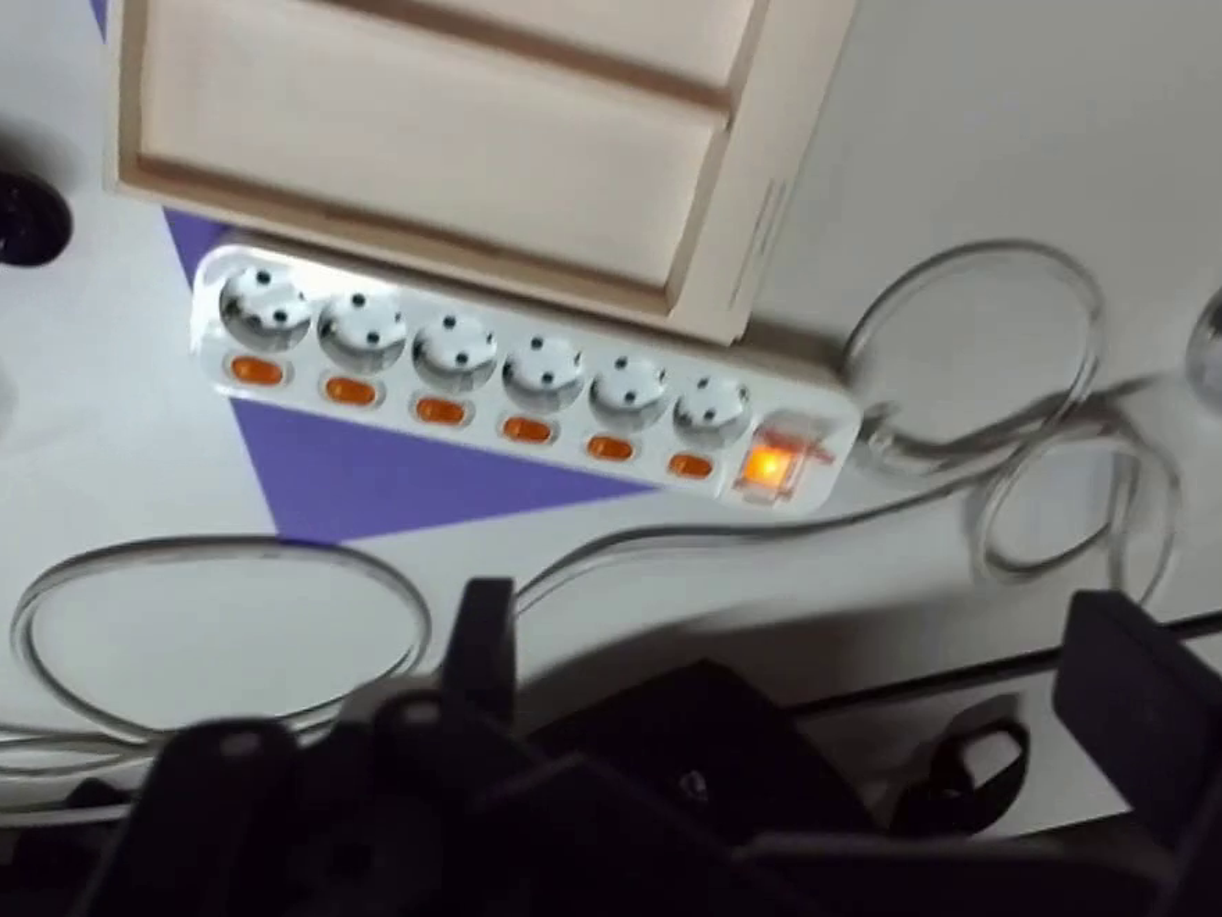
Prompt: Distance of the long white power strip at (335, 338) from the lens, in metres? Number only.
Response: 0.469

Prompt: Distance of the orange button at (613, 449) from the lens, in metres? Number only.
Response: 0.497

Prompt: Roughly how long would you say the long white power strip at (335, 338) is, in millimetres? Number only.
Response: 312

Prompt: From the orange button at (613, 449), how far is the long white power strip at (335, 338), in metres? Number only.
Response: 0.140

